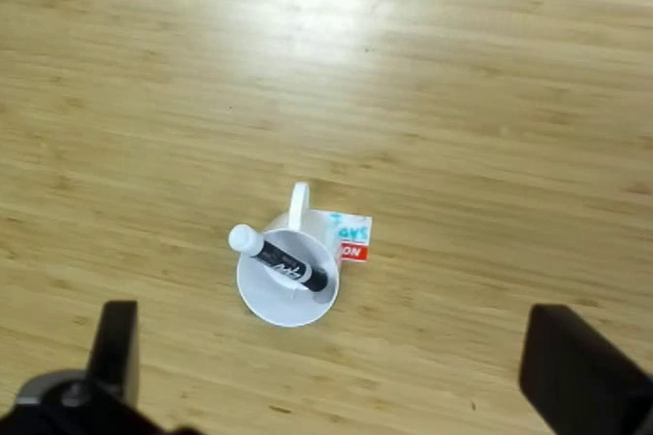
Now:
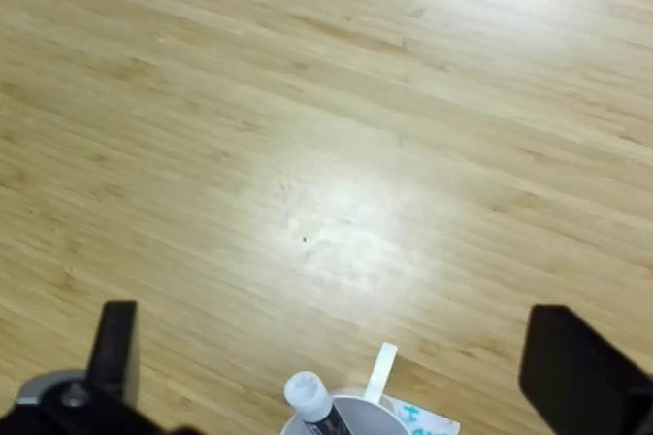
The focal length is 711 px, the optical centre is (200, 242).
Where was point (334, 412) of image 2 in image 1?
[267, 246]
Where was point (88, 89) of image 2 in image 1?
[28, 23]
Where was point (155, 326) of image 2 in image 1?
[138, 201]
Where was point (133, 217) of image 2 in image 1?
[96, 120]
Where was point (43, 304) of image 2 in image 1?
[50, 203]
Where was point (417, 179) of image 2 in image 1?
[304, 39]
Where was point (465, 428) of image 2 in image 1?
[375, 220]
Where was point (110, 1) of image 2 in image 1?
out of view
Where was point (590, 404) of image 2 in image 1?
on the gripper
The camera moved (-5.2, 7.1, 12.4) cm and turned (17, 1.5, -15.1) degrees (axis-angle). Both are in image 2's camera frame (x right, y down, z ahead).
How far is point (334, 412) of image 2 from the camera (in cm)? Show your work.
Match in image 1: (267, 246)
Lens distortion: small
Without the rotation = (267, 246) rotated by (-17, -1.5, 15.1) degrees = (219, 477)
Shift in x = 219 - 334 = -115 px
Pixels from centre = 219 - 200 = 19 px
Depth = (focal length * move right - pixels from centre * move ahead) / shift = (711 * (-5.2) - 19 * 12.4) / (-115) = (-3697.2 - 235.6) / (-115) = -3932.8 / (-115) = 34.2 cm
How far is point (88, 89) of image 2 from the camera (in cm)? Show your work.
Match in image 1: (28, 23)
Lens distortion: small
Without the rotation = (28, 23) rotated by (-17, -1.5, 15.1) degrees = (51, 200)
Shift in y = 200 - 89 = 111 px
Pixels from centre = 200 - 242 = -42 px
Depth = (focal length * move down - pixels from centre * move ahead) / shift = (711 * 7.1 - (-42) * 12.4) / 111 = (5048.1 - (-520.8)) / 111 = 5568.9 / 111 = 50.2 cm
